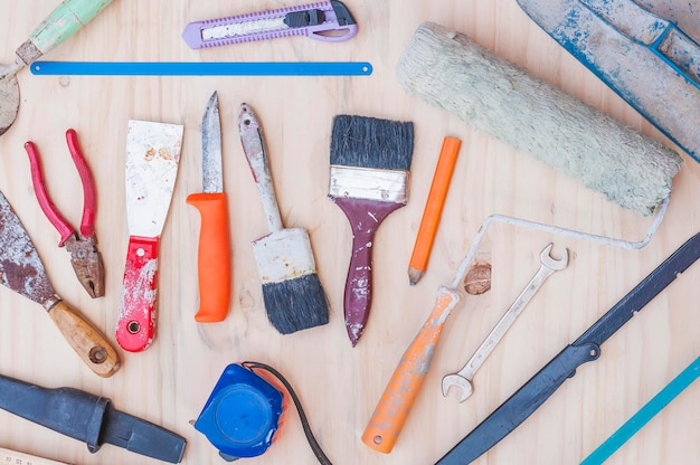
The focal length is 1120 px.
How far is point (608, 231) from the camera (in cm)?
101.6
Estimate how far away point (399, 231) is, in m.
1.034
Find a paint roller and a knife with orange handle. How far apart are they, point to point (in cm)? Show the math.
Paint roller: at (527, 133), depth ≈ 97.7 cm
Knife with orange handle: at (214, 221), depth ≈ 103.1 cm
Difference across the image ≈ 28.9 cm
Depth difference = 103.1 - 97.7 = 5.4 cm
Straight-line distance = sqrt(difference across the image^2 + depth difference^2) = sqrt(28.9^2 + 5.4^2) = 29.4 cm
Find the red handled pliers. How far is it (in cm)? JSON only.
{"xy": [87, 224], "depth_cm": 104.5}
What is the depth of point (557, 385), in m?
1.010
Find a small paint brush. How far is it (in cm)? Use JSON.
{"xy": [281, 248], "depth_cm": 102.6}
